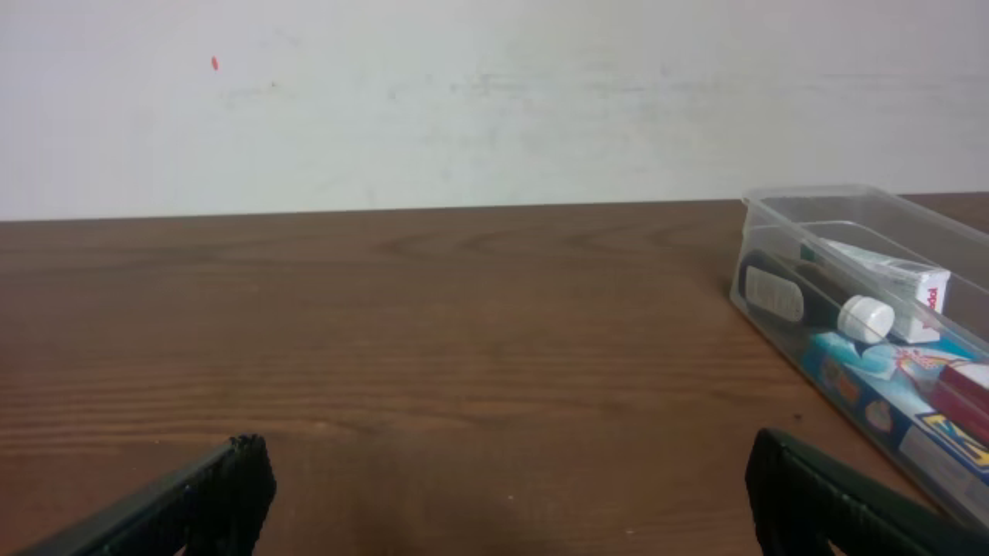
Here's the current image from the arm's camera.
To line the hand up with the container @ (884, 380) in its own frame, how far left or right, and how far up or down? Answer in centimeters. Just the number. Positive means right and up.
24.3, -12.3
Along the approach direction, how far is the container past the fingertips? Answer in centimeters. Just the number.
18.2
